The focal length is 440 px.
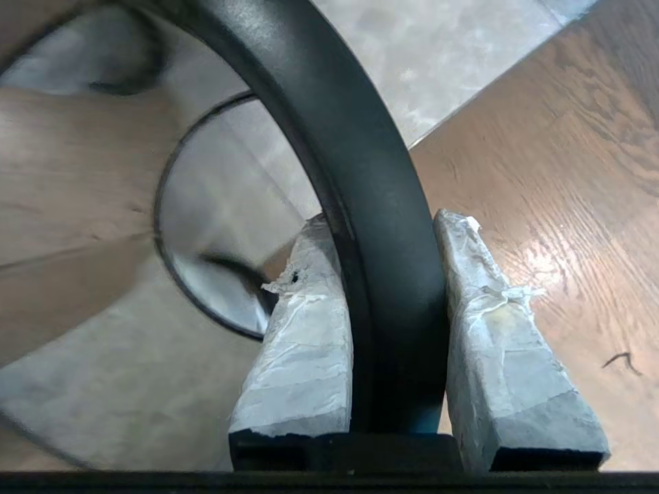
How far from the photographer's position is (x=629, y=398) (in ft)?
2.512

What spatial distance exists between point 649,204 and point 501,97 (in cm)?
35.9

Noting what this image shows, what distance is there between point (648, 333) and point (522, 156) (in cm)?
40.8

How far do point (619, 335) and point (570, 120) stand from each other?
1.412 feet

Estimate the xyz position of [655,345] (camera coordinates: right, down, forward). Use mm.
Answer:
(608, 184, 782)

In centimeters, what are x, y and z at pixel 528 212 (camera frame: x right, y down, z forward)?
(38.2, -6.6, 82.6)

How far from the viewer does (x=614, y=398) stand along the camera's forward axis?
0.766m

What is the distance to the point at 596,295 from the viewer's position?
798 millimetres

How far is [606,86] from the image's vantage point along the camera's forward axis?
2.859 feet

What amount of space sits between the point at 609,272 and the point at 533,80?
0.411 meters

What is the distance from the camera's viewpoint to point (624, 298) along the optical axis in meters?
0.797

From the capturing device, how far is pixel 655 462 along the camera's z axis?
29.40 inches

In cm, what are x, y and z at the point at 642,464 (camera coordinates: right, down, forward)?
(55.2, 38.5, 73.9)

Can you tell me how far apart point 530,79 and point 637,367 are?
1.947 ft

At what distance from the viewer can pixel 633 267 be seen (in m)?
0.807

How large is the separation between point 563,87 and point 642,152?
0.205 meters

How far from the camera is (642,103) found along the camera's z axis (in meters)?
0.864

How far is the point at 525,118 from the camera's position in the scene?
0.860m
